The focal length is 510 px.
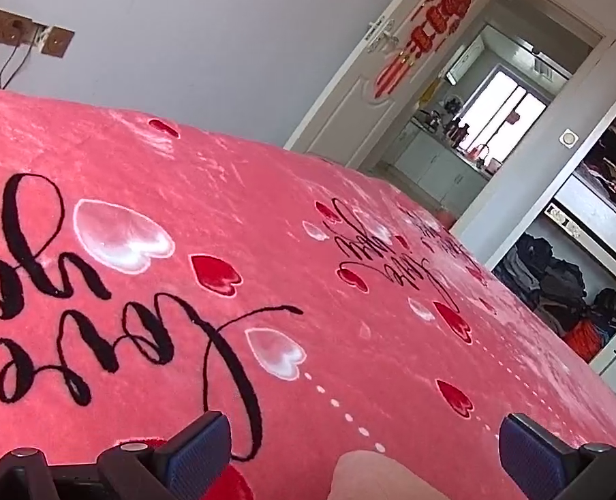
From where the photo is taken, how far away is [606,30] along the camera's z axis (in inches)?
93.02

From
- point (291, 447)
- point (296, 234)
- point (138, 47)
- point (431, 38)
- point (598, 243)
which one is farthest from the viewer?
point (431, 38)

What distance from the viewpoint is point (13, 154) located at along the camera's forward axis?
377mm

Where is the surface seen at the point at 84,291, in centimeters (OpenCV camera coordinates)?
(-14.8, 2.5, 31.2)

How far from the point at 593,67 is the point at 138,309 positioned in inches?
114.34

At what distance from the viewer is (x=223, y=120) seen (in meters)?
2.067

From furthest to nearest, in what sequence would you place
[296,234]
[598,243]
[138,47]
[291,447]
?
[598,243]
[138,47]
[296,234]
[291,447]

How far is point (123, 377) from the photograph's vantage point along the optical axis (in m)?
0.273

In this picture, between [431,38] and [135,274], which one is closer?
[135,274]

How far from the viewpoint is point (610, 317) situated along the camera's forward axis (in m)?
2.184

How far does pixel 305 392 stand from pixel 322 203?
0.487 m

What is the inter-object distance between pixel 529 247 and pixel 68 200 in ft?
7.678

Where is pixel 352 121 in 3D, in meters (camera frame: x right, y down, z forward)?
(0.231, -0.703, 2.708)

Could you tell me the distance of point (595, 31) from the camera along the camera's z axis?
2408 mm

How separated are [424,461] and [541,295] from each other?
7.155 ft

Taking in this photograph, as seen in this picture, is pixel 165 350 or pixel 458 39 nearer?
pixel 165 350

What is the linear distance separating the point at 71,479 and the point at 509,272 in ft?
8.023

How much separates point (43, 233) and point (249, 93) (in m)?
1.850

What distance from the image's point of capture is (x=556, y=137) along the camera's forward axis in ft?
7.747

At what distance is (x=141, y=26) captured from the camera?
1.436m

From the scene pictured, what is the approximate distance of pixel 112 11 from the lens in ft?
4.314

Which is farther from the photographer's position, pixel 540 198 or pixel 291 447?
pixel 540 198

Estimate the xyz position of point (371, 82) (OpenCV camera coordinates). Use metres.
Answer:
(0.314, -0.882, 2.542)
